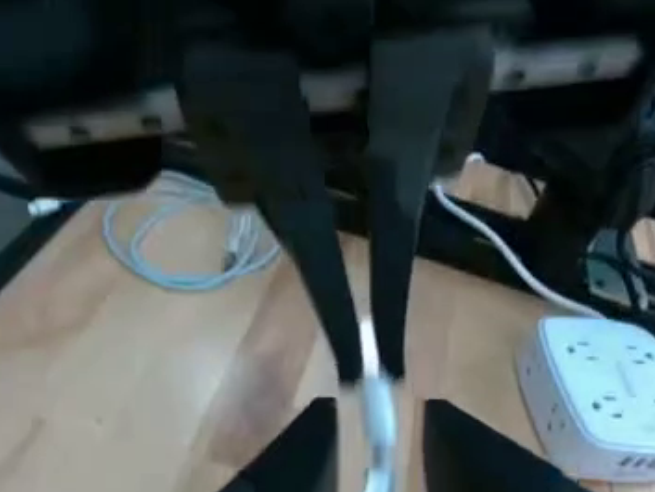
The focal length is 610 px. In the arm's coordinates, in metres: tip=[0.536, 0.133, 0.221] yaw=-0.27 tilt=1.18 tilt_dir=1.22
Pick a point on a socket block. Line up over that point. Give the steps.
Socket block: pixel (613, 394)
Where the gripper would land: below the image
Error right in the image: about 0.202 m
Error up in the image: about 0.180 m
Image right, in the arm's axes = (cos(yaw), sin(yaw)) = (cos(-0.27), sin(-0.27)) = (0.964, -0.267)
Image up, in the arm's axes = (-sin(yaw), cos(yaw)) = (0.267, 0.964)
Move = error right * image right + error up * image up = 0.202 * (0.964, -0.267) + 0.180 * (0.267, 0.964) = (0.243, 0.120) m
Goal = tip + move = (0.536, 0.133) + (0.243, 0.120) = (0.779, 0.253) m
Length of the move = sqrt(0.243^2 + 0.120^2) = 0.271 m
Lined up to begin with (within 0.02 m)? 0.271 >= 0.02, so no
